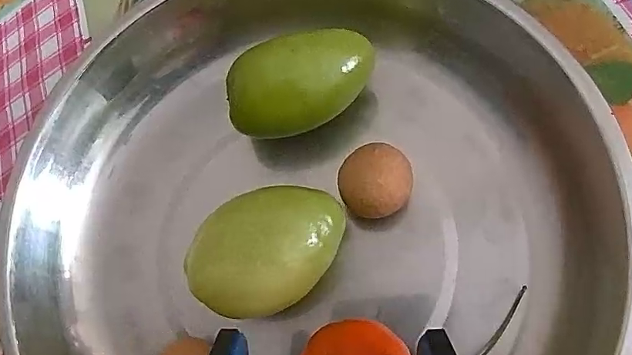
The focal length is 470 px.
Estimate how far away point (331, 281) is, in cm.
16.4
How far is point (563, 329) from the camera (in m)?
0.141
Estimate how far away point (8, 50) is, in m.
0.215
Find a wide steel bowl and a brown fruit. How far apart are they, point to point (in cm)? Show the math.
Wide steel bowl: at (525, 194), depth ≈ 15.8 cm
Brown fruit: at (375, 176), depth ≈ 14.9 cm
Gap across the image ≈ 5.5 cm
Depth gap = 15.8 - 14.9 = 0.9 cm
Distance = √(gap across the image² + depth gap²) = √(5.5² + 0.9²) = 5.6 cm
